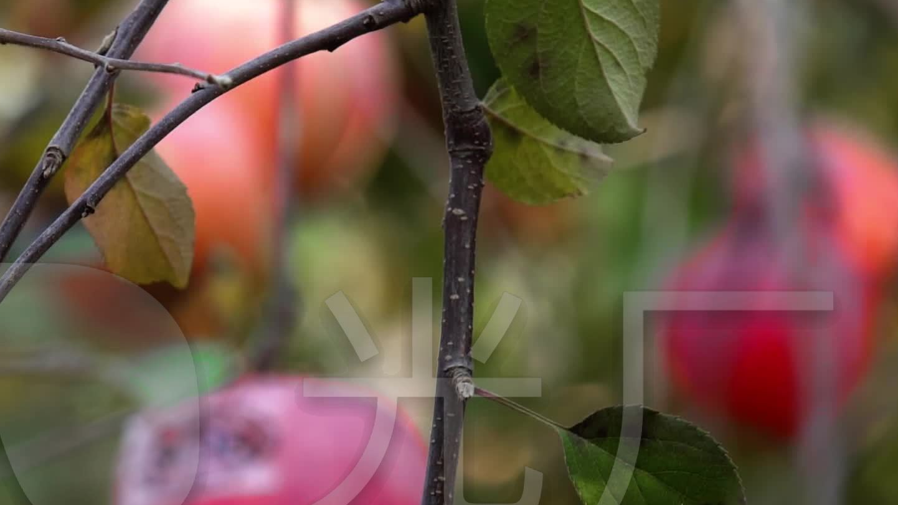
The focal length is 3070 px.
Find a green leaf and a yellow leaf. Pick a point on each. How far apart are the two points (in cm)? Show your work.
Green leaf: at (578, 27), depth: about 64.2 cm
Yellow leaf: at (134, 203), depth: about 65.0 cm
Gap across the image: about 10.0 cm
Depth gap = 65.0 - 64.2 = 0.8 cm
Straight-line distance = sqrt(gap across the image^2 + depth gap^2) = sqrt(10.0^2 + 0.8^2) = 10.0 cm
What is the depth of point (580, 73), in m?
0.640
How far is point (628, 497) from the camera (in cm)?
61.5
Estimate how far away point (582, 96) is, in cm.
63.9
